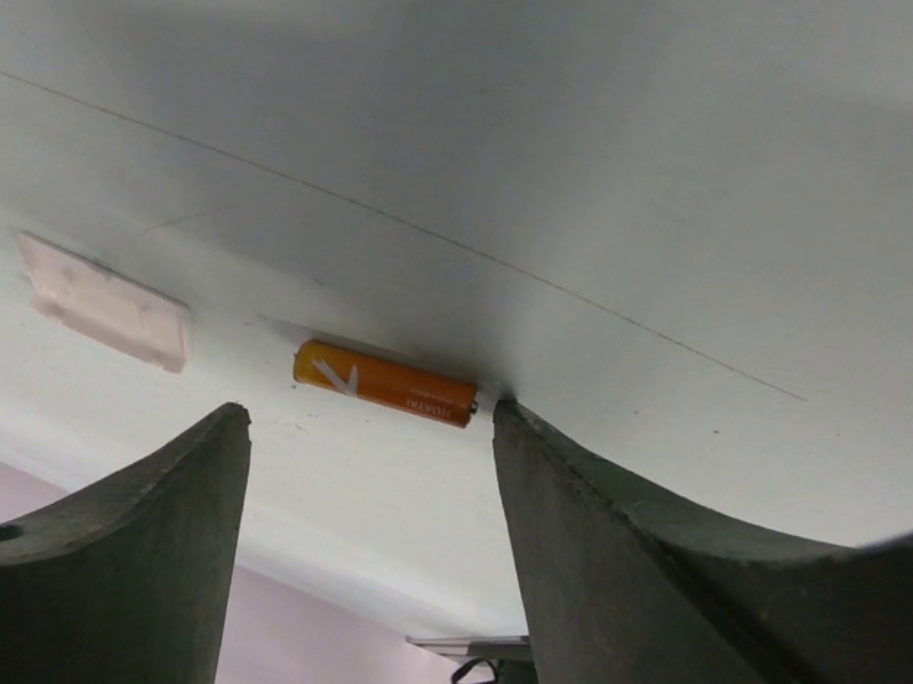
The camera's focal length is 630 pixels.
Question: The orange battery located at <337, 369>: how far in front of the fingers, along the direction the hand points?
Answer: 0.3 in.

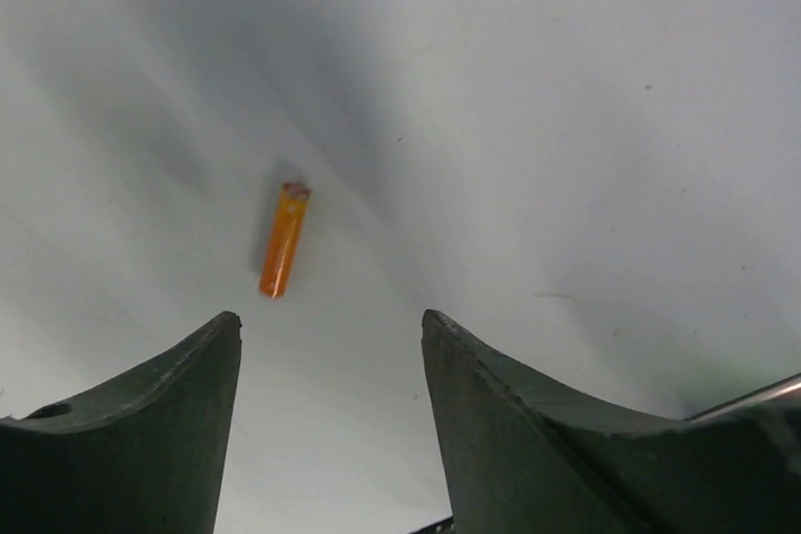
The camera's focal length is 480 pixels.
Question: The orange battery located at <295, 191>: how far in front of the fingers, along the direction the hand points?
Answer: 1.6 in.

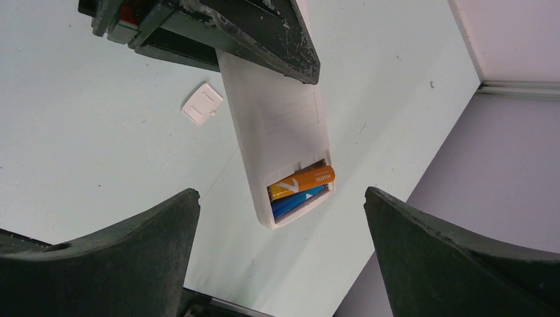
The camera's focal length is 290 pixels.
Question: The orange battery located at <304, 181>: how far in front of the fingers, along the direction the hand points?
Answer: 0.4 in.

